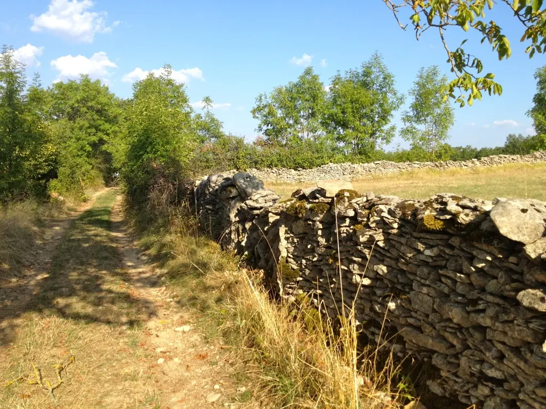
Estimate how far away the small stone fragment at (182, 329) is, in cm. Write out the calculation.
Edges: (174, 328), (190, 328)
Real size ≈ 23.5 cm
Size in the image = 190 - 174 = 16 px
Focal length ≈ 390 px
Depth = focal length * real size / size in the image = 390 * 23.5 / 16 = 572.8 cm
